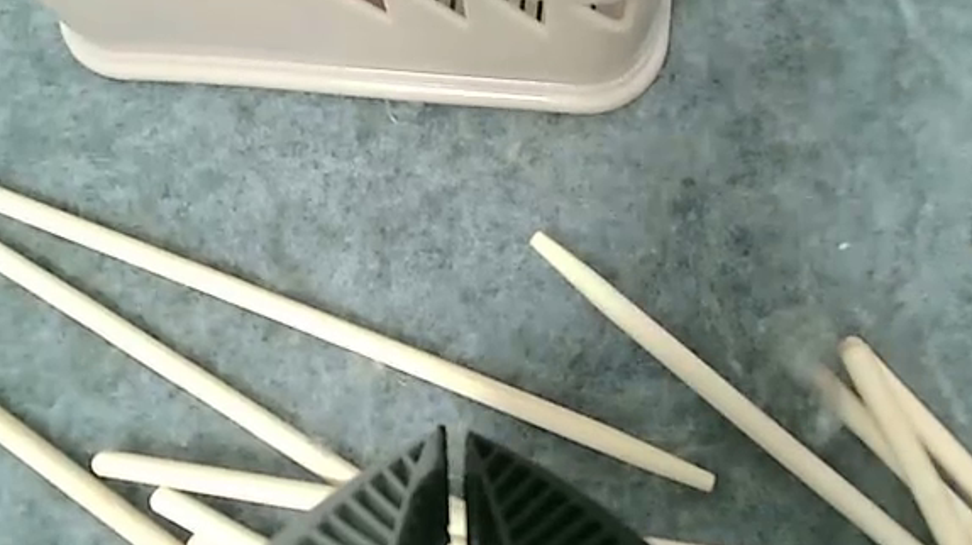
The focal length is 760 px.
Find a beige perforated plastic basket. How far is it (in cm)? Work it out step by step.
Location: (368, 27)
Opposite edges: (60, 19), (669, 19)
Apparent span = 669 - 60 = 609 px
Actual span ≈ 13.4 cm
Distance from the camera = focal length · actual span / apparent span = 760 · 13.4 / 609 = 16.7 cm
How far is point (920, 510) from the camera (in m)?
0.156
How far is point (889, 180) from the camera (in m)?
0.171
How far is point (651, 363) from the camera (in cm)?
16.6
